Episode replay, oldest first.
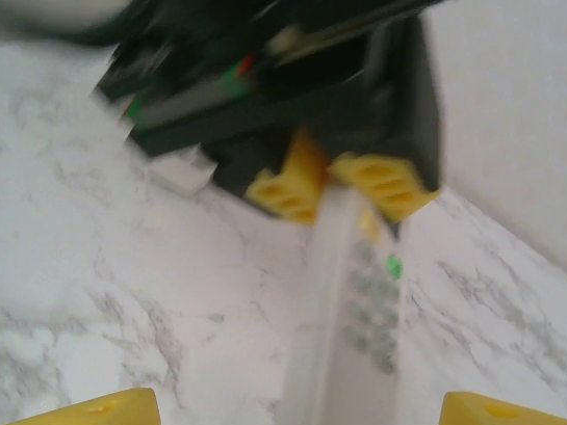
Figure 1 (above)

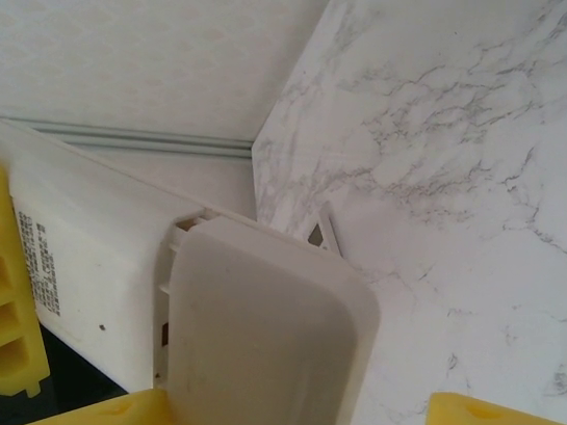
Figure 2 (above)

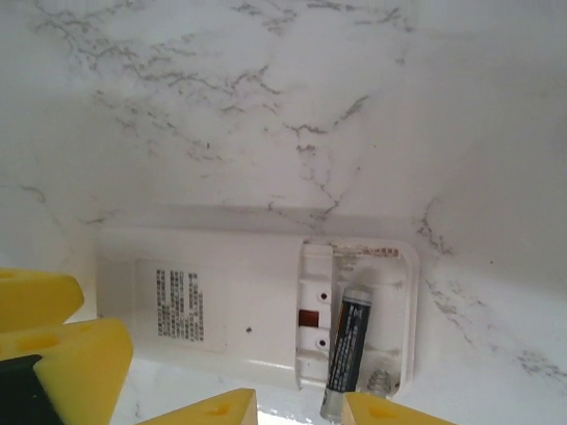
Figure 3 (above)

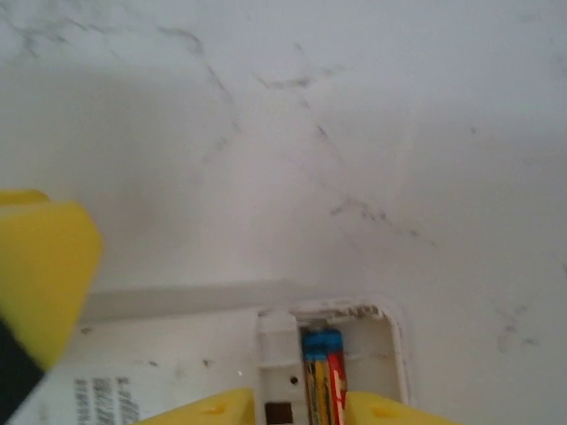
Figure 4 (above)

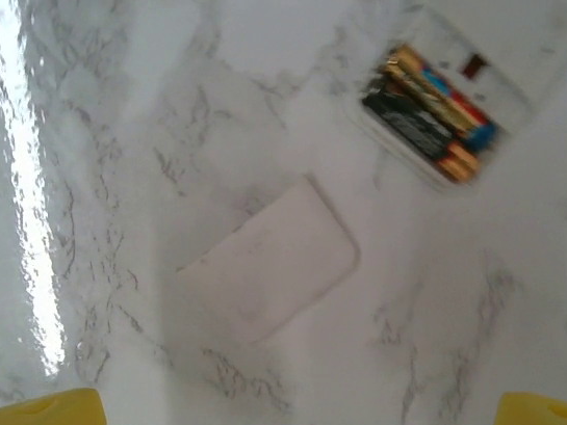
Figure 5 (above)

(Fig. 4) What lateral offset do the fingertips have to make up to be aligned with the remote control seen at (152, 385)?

Best guess: 47 mm left.

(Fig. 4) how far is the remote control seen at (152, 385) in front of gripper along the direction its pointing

30 mm forward.

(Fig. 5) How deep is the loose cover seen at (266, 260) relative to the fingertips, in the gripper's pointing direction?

Around 60 mm to go.

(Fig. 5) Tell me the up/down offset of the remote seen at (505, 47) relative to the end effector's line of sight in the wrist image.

Offset is 77 mm up.

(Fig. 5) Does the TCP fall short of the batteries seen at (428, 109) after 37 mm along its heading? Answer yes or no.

Yes

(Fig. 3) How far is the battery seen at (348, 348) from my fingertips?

That's about 43 mm.

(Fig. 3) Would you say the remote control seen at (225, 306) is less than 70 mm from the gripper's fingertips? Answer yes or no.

Yes

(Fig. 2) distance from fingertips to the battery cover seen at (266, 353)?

Roughly 32 mm.

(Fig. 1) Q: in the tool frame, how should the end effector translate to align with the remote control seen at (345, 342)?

Move the gripper 12 mm right and 2 mm up.

